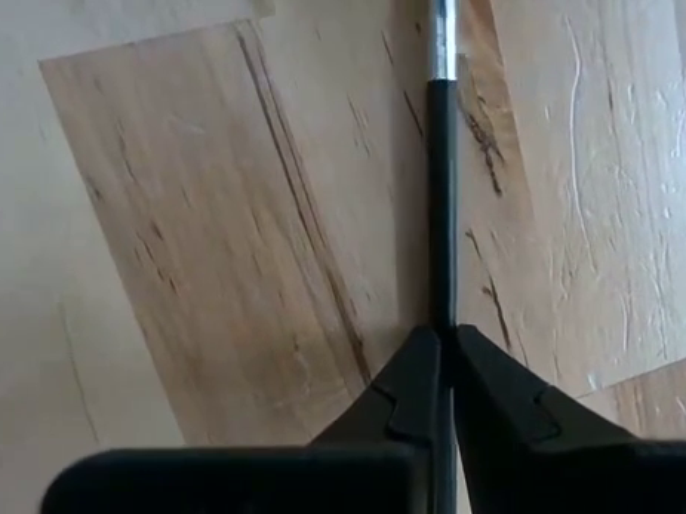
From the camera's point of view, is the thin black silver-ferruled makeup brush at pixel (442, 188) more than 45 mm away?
yes
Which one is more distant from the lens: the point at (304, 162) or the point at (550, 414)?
the point at (304, 162)
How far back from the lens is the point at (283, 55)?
83 mm
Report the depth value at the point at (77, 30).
81 mm
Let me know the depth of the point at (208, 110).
84 mm
